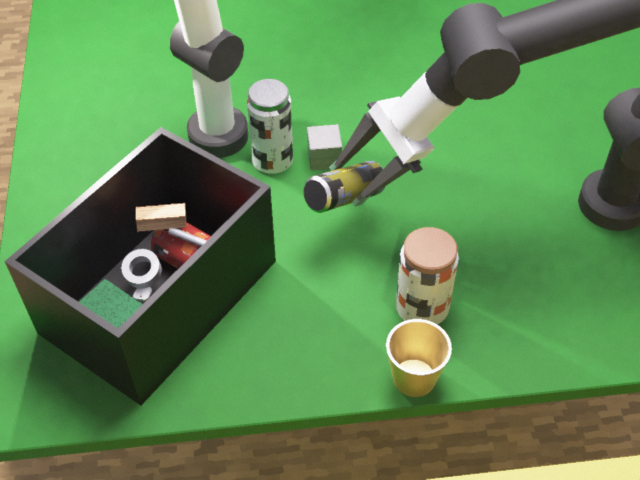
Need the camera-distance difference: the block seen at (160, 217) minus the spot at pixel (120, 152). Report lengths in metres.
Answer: -0.24 metres.
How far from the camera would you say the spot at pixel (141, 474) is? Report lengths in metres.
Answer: 1.95 metres.
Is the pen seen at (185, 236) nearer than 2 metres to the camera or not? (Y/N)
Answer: Y.
